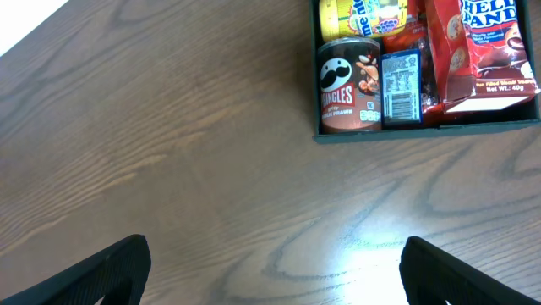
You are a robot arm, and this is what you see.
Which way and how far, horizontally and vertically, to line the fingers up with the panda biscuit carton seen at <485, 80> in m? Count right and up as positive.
[0.177, 0.026]

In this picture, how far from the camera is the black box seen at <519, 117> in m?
0.248

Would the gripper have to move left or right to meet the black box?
right

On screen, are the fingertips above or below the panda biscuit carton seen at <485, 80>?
Below.

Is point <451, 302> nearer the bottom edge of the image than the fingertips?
Yes.

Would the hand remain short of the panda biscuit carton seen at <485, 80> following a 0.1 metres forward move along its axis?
Yes.

